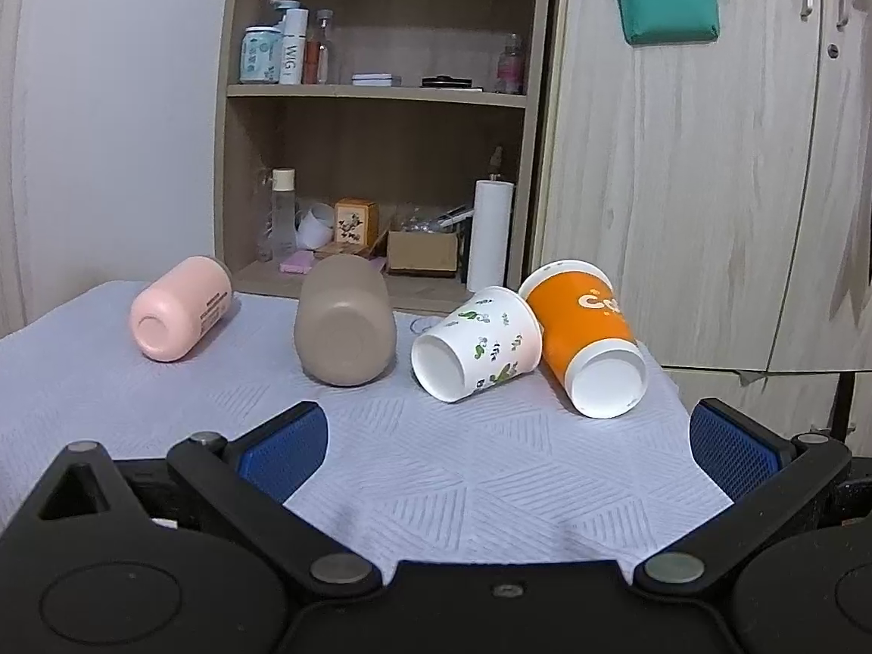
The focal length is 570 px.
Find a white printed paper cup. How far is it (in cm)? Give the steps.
Position in the image: (476, 344)
Edges: (411, 369), (535, 319)
Span in the image = sqrt((535 - 411)**2 + (369 - 319)**2) = 134 px
True span ~ 10.0 cm
Depth = focal length * true span / span in the image = 570 * 10.0 / 134 = 42.5 cm
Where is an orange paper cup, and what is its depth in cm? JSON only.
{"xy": [590, 341], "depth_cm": 39.6}
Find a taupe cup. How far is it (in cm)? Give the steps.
Position in the image: (344, 332)
Edges: (294, 320), (394, 320)
Span in the image = 394 - 294 = 100 px
True span ~ 7.3 cm
Depth = focal length * true span / span in the image = 570 * 7.3 / 100 = 41.6 cm
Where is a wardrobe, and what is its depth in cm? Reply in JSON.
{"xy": [817, 132], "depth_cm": 72.0}
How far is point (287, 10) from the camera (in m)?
0.780
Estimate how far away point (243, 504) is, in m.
0.067
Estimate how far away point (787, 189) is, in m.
0.744
